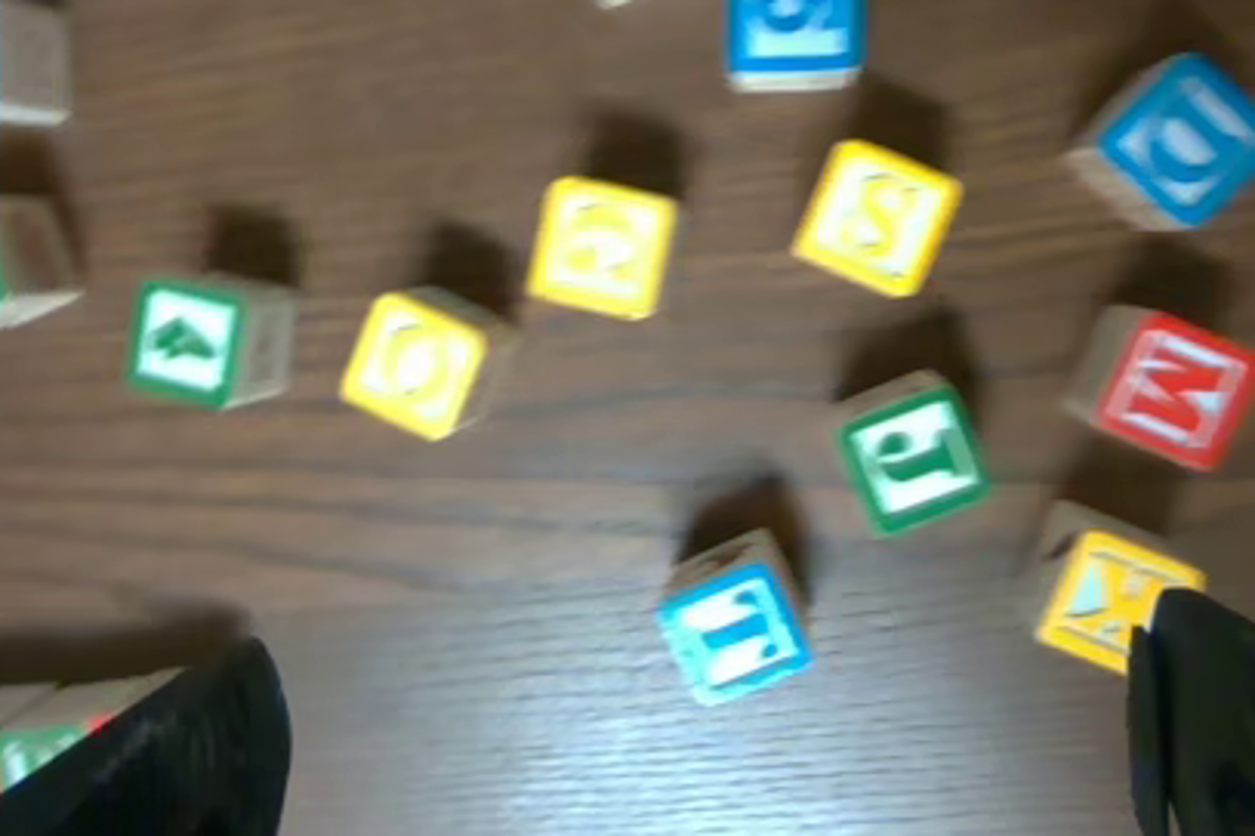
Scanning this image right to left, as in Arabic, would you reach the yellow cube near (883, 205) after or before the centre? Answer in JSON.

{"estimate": "before"}

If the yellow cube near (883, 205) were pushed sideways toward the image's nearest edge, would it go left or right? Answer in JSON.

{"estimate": "right"}

